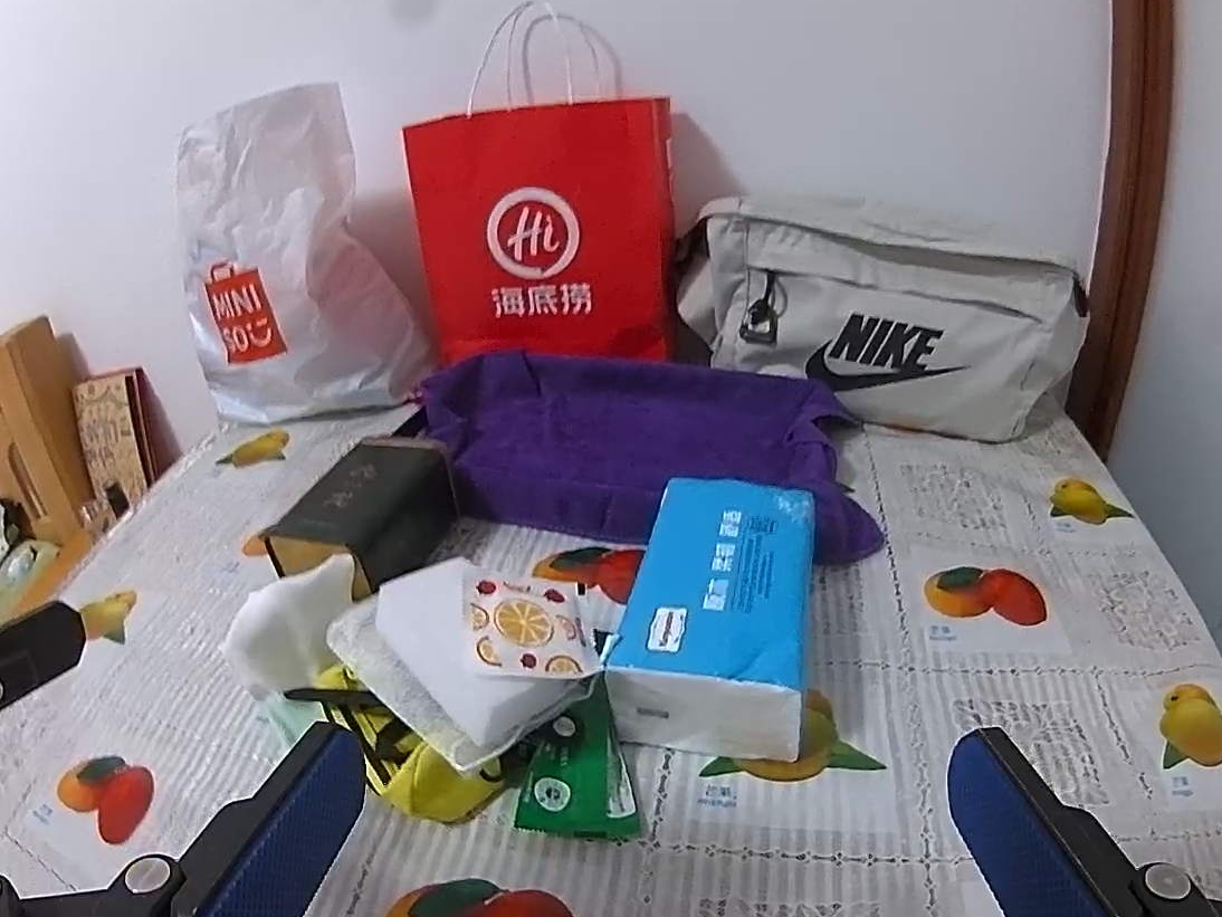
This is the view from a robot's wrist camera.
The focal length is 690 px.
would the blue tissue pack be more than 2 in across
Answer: yes
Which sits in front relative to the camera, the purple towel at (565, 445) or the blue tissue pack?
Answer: the blue tissue pack
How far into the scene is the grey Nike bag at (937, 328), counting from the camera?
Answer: 20.7 in
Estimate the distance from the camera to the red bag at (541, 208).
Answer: 21.8 in
